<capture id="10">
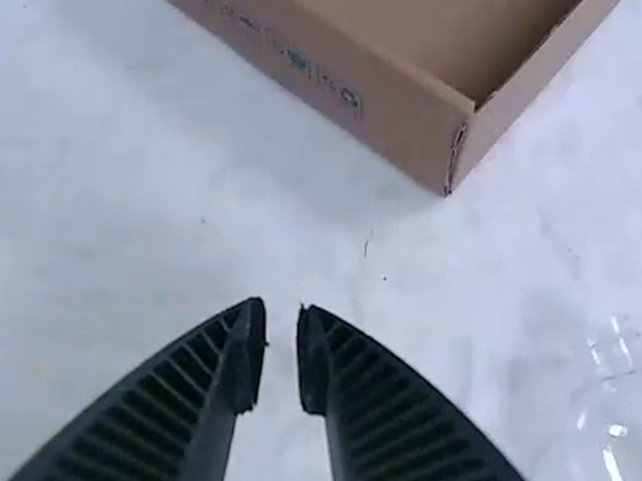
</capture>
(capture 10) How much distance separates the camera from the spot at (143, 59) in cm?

About 30.1 cm

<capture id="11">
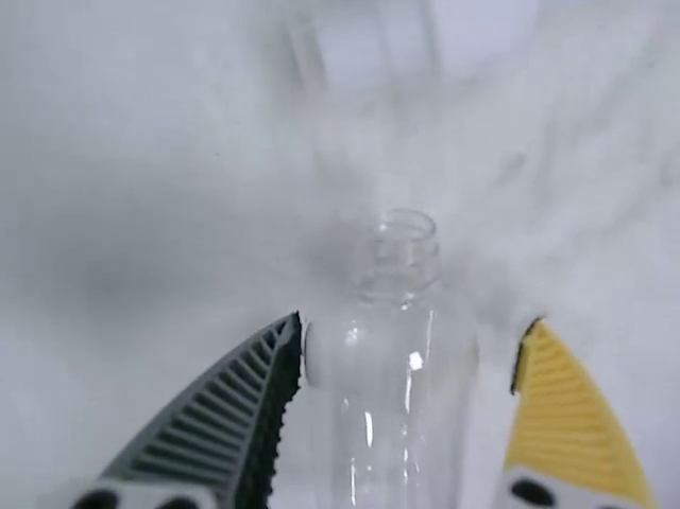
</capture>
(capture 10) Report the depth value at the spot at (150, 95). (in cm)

About 29.3 cm

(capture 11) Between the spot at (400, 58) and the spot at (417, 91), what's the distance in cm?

About 0.8 cm

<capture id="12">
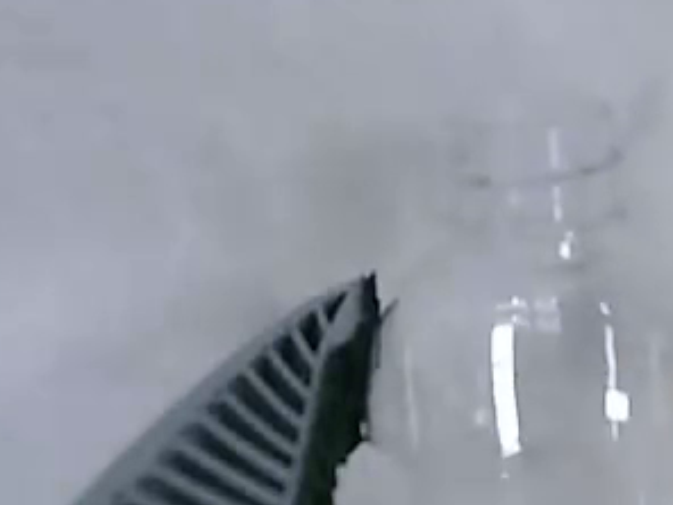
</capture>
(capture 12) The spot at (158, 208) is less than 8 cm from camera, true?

No

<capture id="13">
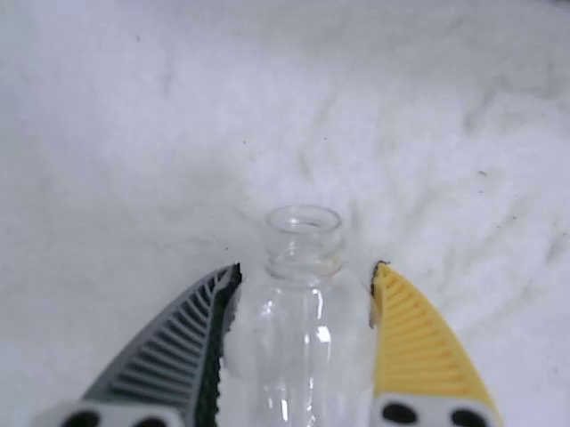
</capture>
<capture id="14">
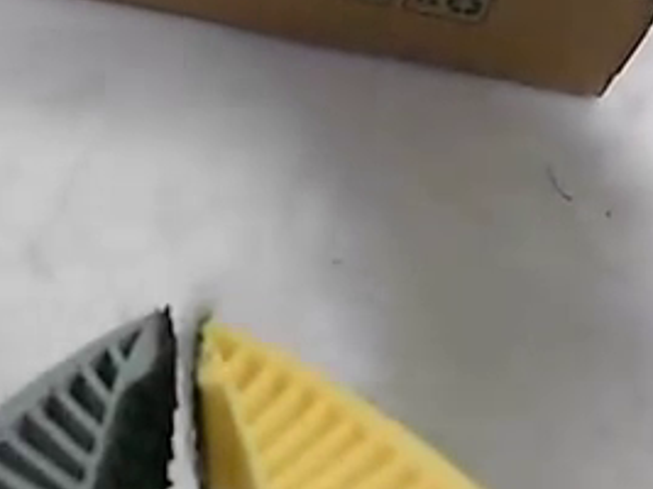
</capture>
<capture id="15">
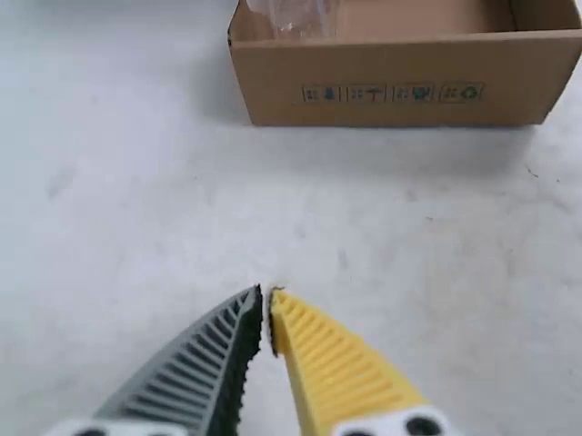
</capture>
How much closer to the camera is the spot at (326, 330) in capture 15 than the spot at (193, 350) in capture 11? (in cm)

3.0 cm

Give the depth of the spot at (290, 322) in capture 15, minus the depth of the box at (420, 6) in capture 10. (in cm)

-19.2 cm

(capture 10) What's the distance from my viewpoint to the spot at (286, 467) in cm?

About 22.7 cm

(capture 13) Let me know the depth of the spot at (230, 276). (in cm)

About 14.1 cm

